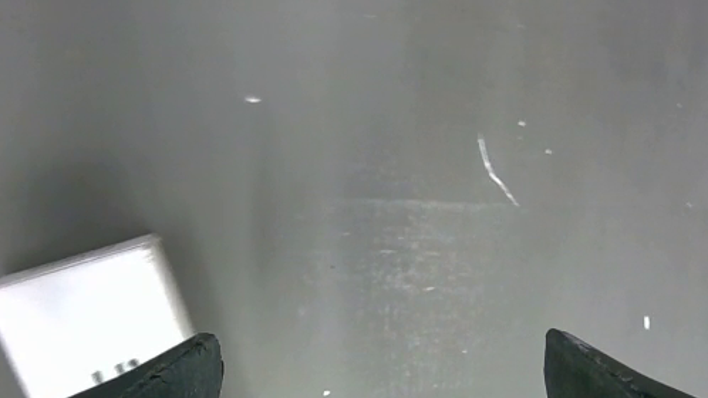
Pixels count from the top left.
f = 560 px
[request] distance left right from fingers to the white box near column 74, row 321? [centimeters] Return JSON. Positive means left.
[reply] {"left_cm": 10.7}
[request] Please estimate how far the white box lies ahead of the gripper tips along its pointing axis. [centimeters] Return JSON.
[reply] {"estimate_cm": 2.9}
